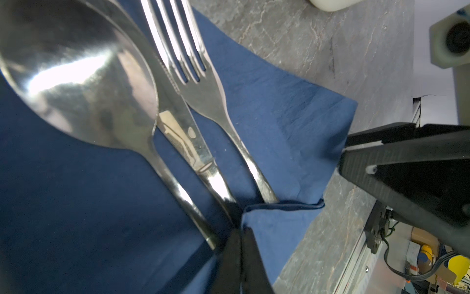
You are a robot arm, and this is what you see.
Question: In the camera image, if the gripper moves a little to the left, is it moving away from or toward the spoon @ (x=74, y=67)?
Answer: toward

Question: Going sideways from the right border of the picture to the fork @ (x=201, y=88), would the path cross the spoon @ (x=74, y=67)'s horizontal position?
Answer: no

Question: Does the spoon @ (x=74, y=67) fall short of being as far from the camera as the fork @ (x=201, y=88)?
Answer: yes

